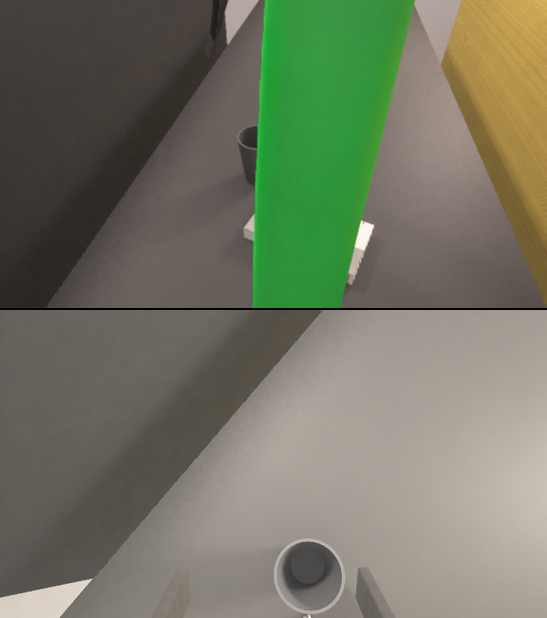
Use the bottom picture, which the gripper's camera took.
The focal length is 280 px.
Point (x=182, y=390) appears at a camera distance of 23 inches.
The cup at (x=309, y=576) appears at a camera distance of 14 inches.
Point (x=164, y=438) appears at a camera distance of 25 inches.
